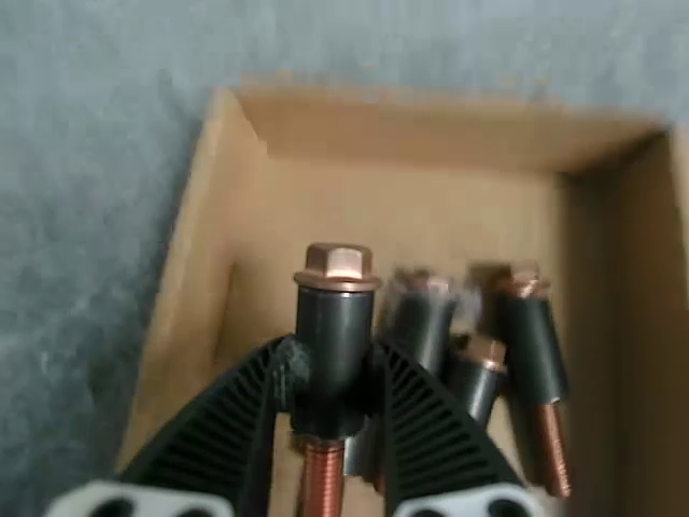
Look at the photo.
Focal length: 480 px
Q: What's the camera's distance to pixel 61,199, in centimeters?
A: About 20.5 cm from the camera.
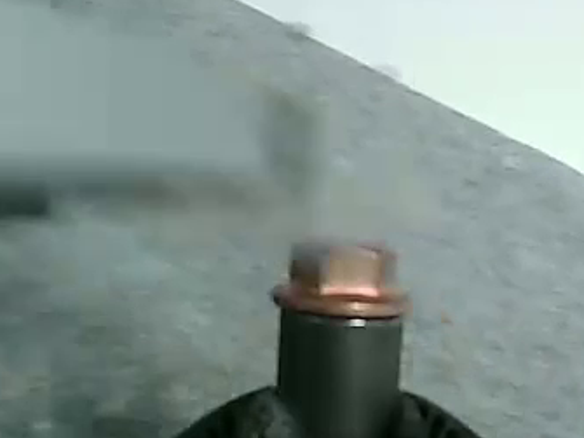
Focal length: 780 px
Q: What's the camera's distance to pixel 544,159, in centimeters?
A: About 44.4 cm from the camera.
